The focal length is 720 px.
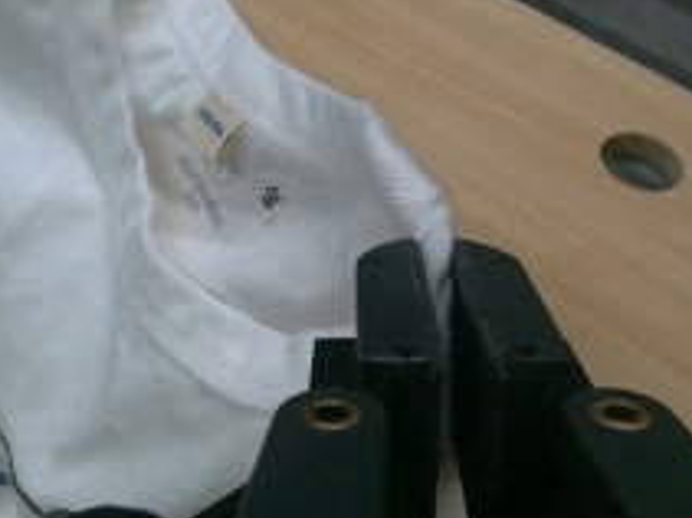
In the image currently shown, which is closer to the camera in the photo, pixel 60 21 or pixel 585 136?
pixel 60 21

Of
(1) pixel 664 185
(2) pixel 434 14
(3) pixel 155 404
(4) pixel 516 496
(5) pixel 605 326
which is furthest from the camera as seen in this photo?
(2) pixel 434 14

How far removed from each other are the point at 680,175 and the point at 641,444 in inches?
15.50

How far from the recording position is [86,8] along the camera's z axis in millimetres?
167

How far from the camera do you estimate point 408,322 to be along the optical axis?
8.4 cm

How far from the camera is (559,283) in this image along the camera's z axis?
1.176 ft

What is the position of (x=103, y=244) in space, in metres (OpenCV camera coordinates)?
(-0.056, -0.003, 0.168)

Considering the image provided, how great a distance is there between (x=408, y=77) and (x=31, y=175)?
314 mm

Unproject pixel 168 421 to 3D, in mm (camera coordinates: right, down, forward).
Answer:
(-36, 33, 147)

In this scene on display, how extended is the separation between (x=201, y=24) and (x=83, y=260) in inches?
2.48

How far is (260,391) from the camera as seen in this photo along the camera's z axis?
13.3cm

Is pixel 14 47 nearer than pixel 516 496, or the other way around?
pixel 516 496

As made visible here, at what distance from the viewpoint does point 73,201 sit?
17.3cm

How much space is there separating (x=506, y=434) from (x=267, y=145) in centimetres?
10.2

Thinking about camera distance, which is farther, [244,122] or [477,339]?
[244,122]

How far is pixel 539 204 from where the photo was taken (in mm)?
391

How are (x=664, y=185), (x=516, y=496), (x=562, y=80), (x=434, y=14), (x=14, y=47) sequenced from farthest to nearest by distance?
(x=434, y=14), (x=562, y=80), (x=664, y=185), (x=14, y=47), (x=516, y=496)

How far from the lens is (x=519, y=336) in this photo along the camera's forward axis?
0.081 m

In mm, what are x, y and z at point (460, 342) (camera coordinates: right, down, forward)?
(15, 11, 94)

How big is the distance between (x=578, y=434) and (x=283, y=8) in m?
0.472

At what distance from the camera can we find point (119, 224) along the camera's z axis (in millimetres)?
165

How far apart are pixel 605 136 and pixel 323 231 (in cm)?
32.3

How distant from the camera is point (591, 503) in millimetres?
62
